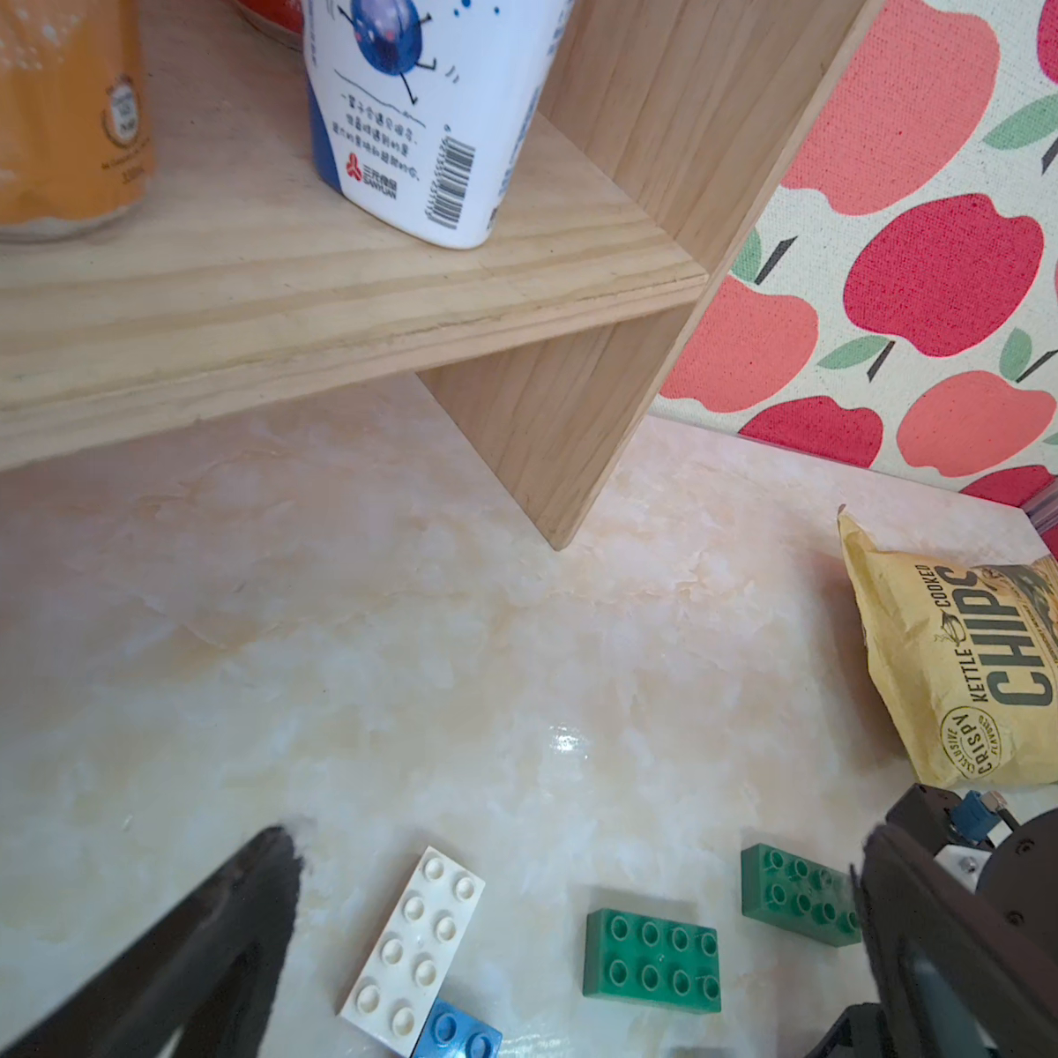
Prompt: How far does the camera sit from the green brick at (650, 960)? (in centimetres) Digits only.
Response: 28.0

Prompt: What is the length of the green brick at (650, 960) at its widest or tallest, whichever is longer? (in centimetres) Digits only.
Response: 6.7

